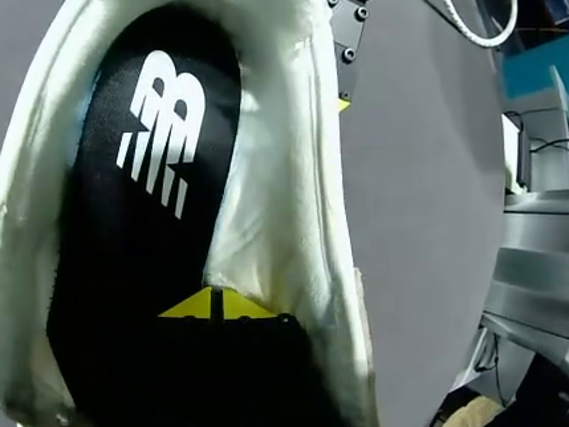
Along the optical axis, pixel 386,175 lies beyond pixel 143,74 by 98 millimetres.
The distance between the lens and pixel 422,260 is 196 millimetres.
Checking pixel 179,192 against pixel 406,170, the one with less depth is pixel 179,192.
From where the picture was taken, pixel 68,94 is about 54 millimetres away.
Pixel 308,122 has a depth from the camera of 66 millimetres.
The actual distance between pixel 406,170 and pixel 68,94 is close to 195 millimetres.
